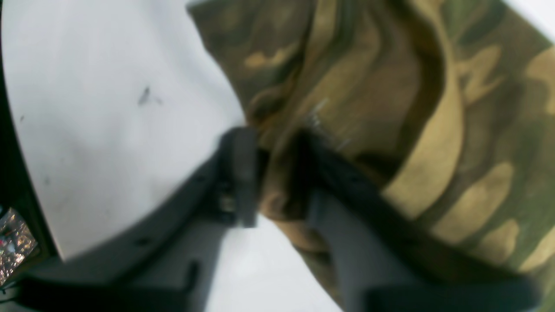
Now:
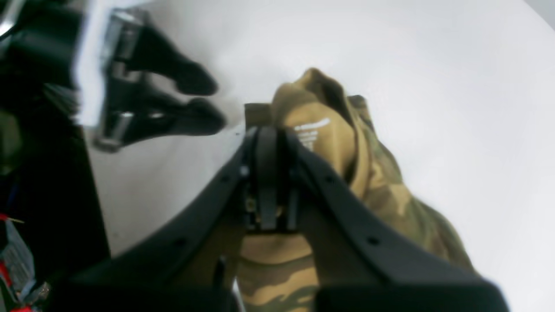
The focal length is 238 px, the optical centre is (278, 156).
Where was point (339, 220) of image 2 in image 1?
on the gripper
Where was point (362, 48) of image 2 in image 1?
out of view
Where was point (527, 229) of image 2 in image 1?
out of view
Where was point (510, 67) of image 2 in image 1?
out of view
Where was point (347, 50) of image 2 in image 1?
out of view
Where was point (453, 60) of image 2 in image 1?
out of view
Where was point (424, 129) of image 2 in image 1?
out of view
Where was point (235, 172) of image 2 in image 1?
on the gripper
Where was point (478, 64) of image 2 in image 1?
out of view
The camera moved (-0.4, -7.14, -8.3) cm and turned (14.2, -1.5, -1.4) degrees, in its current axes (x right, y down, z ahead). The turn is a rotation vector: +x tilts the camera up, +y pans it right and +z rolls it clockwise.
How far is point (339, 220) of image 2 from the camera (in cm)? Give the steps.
In image 1: it moves with the camera, so can't triangulate
Estimated depth ≈ 6.4 cm
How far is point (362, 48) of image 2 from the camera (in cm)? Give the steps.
In image 1: out of view, so can't triangulate
Estimated depth ≈ 30.8 cm
